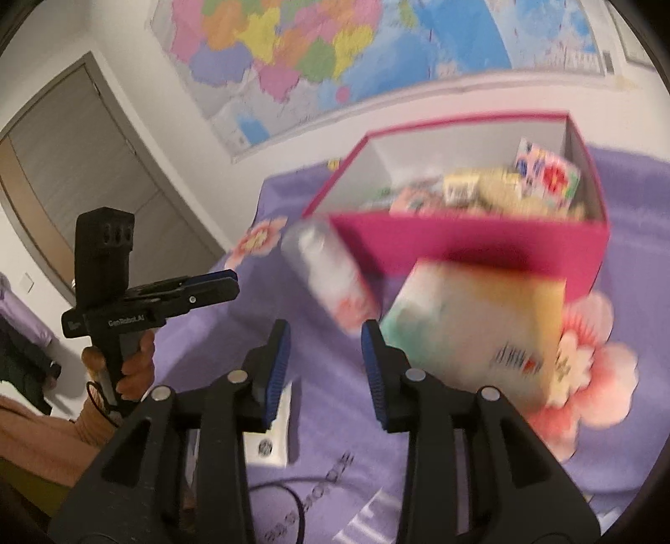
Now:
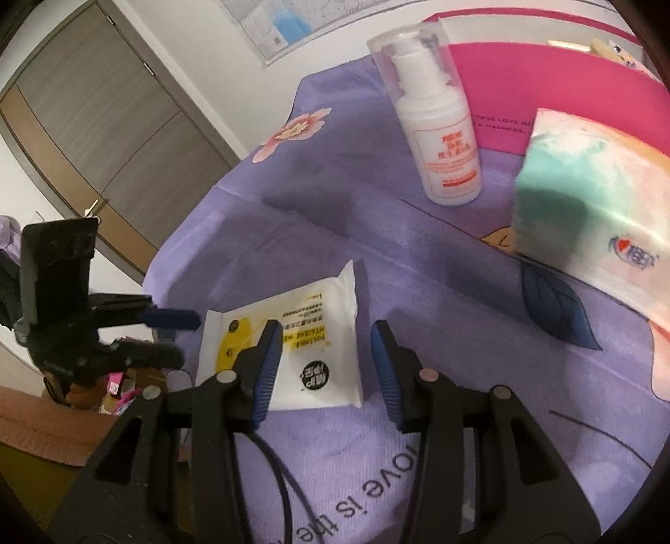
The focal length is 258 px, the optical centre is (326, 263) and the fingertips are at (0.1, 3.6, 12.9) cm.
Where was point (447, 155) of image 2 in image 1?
[343, 310]
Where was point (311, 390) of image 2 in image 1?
[263, 456]
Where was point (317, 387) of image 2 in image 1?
[265, 455]
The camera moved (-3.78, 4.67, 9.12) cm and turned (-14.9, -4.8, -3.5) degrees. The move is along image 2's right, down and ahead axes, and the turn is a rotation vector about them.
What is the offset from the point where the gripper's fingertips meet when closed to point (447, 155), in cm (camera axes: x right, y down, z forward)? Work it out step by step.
In image 1: (343, 310)
Lens distortion: too large to triangulate
Depth by eye: about 12.6 cm
Right of the camera: about 6.9 cm
Down from the camera: about -6.2 cm
Offset = (right, down, depth) - fingertips = (6.9, -6.2, 12.6) - (0.1, 3.6, 12.9) = (6.8, -9.8, -0.3) cm
Between the fingers? no
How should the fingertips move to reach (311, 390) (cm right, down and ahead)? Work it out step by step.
In image 1: (263, 456)
Lens distortion: too large to triangulate
Depth by eye: about 12.0 cm
Right of the camera: about -0.8 cm
Down from the camera: about 6.5 cm
Offset = (right, down, depth) - fingertips = (-0.8, 6.5, 12.0) - (0.1, 3.6, 12.9) = (-0.9, 2.9, -0.9) cm
Between the fingers? no
